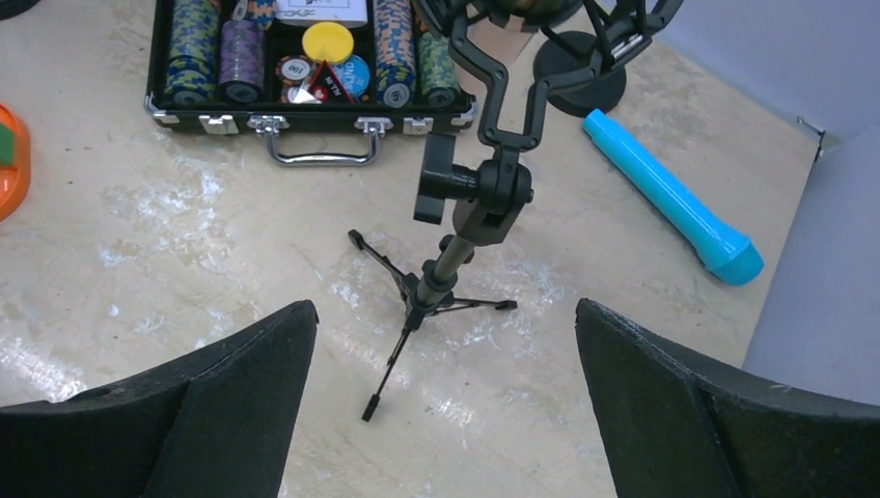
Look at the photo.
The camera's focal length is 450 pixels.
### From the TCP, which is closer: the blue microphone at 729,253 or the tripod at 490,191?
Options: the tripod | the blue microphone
the tripod

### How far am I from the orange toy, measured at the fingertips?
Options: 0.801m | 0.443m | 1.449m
0.443m

